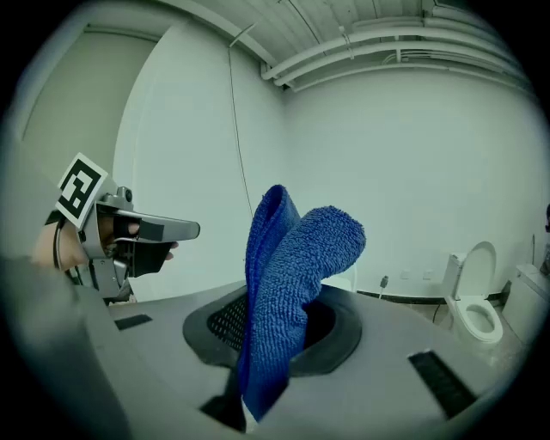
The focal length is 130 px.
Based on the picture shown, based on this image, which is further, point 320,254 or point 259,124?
point 259,124

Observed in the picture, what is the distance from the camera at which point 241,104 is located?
3.238 feet

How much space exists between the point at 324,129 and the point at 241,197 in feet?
4.140

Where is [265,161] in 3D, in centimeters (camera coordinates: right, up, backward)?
(-9.6, 57.0, -125.1)

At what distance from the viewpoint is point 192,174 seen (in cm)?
71.1

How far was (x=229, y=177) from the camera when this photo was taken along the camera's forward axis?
92.9cm

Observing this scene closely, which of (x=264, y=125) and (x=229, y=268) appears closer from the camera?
(x=229, y=268)

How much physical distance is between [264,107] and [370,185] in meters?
1.447

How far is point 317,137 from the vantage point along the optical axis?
1369 millimetres

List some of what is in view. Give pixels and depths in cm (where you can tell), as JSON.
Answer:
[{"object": "toilet", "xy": [475, 297]}, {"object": "cloth", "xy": [288, 284], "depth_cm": 6.0}]

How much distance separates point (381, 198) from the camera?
1.066 metres

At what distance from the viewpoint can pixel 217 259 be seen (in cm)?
83.0

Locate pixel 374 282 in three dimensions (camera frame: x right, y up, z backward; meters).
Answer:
(1.098, -0.714, -1.153)

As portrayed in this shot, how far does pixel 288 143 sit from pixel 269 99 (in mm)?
634

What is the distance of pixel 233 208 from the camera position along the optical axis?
0.953 m

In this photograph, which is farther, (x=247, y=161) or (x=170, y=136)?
(x=247, y=161)

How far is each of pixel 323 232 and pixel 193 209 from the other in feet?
2.750

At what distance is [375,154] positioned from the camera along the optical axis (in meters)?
1.042
